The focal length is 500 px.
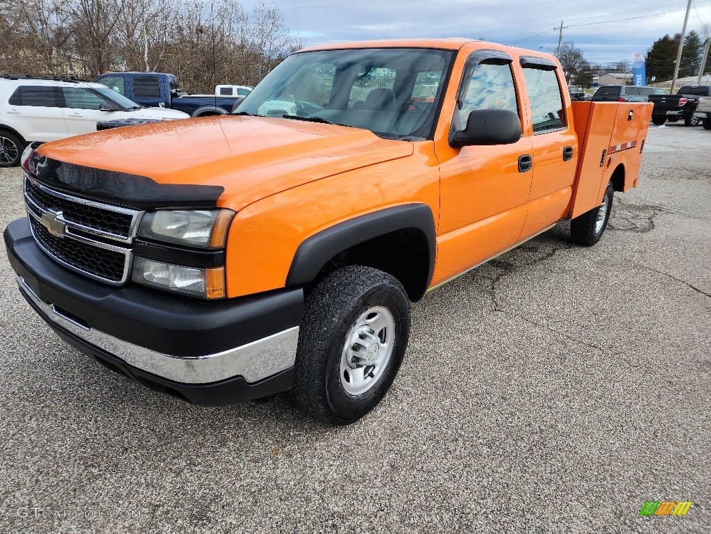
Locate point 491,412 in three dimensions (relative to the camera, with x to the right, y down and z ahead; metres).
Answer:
(0.71, 0.75, 2.59)

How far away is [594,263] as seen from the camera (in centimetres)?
491

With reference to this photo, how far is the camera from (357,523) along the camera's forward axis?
75.8 inches

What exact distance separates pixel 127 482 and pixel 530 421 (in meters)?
1.90

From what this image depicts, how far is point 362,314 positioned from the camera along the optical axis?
90.8 inches

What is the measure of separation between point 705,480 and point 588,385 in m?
0.76

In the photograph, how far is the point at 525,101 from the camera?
345 centimetres

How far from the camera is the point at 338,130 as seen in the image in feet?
8.70

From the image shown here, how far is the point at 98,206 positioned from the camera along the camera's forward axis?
1889 mm

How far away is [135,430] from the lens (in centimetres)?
237

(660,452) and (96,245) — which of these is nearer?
(96,245)

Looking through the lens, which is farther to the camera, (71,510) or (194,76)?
(194,76)

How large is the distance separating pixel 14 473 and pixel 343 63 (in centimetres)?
276

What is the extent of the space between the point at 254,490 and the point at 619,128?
180 inches

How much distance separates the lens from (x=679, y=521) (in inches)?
78.2

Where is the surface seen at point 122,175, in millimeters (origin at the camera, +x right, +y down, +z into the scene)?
(-860, -337, 1842)

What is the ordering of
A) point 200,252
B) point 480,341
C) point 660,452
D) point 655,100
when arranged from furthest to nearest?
1. point 655,100
2. point 480,341
3. point 660,452
4. point 200,252

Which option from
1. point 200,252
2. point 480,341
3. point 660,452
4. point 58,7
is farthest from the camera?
point 58,7

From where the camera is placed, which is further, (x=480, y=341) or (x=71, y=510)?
(x=480, y=341)

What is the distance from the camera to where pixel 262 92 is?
343 centimetres

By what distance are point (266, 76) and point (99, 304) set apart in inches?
92.9

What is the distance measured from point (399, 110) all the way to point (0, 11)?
19.8 m

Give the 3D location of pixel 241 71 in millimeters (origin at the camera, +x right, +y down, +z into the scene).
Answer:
(-5827, -9937, 25453)
